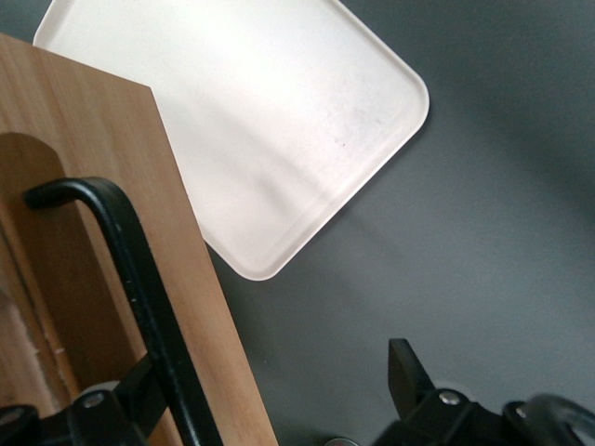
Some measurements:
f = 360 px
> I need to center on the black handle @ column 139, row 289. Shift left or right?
left
